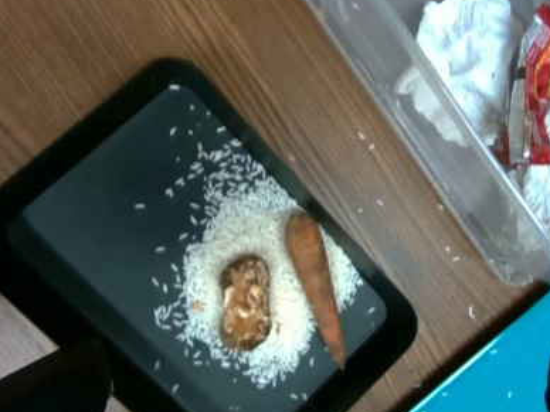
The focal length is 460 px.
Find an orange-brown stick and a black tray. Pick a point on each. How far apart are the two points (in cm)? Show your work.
Orange-brown stick: at (305, 247), depth ≈ 32.9 cm
Black tray: at (60, 241), depth ≈ 31.9 cm
Gap in the image plane ≈ 17.0 cm
Depth gap = 32.9 − 31.9 = 1.0 cm
Total distance = √(gap in the image plane² + depth gap²) = √(17.0² + 1.0²) = 17.0 cm
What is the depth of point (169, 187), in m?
0.333
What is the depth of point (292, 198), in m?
0.353
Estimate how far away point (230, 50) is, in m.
0.345
